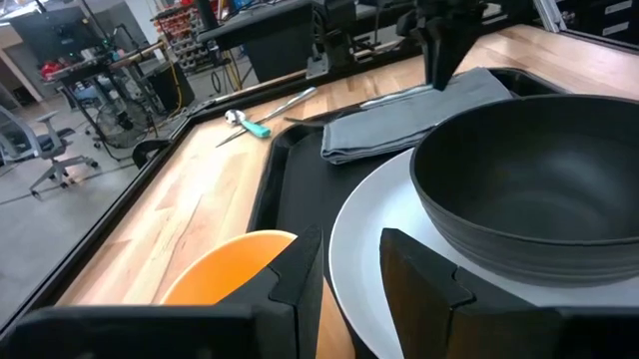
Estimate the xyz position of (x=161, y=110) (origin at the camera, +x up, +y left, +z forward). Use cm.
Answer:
(81.9, 182.4, 364.1)

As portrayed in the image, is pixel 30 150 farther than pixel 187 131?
Yes

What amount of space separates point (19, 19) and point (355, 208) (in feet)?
14.171

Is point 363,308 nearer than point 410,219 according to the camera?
Yes

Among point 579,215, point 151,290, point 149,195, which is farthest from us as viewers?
point 149,195

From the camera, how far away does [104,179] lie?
303.2 centimetres

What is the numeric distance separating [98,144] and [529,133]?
4.287 m

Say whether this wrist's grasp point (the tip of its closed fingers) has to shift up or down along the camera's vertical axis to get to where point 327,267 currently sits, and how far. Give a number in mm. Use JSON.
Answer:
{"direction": "down", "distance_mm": 48}

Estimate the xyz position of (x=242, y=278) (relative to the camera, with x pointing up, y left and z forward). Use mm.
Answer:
(-58, 48, 194)

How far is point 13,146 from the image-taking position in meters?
3.212

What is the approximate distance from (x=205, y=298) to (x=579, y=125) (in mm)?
277

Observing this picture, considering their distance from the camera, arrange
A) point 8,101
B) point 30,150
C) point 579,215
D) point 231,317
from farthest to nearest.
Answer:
point 8,101
point 30,150
point 579,215
point 231,317

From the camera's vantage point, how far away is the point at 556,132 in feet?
0.796

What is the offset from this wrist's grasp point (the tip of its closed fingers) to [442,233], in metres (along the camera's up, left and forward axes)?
(-0.013, -0.066, 0.093)

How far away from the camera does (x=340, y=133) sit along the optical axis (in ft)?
1.431

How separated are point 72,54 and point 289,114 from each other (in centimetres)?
388.7

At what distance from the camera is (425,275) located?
70 mm

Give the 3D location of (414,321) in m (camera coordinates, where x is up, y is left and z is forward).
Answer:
(-0.033, -0.022, 0.076)

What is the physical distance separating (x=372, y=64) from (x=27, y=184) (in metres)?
4.506

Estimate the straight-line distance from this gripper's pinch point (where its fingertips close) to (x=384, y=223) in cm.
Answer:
16.4

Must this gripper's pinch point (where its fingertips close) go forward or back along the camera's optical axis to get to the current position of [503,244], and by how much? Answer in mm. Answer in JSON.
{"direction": "forward", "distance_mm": 55}

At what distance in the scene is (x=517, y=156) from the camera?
0.852 ft

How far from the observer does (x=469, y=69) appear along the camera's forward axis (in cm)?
52.7

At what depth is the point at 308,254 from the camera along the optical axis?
0.082 metres

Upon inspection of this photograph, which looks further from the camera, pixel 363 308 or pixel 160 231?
pixel 160 231

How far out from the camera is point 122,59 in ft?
11.133

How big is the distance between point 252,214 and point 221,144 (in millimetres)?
284
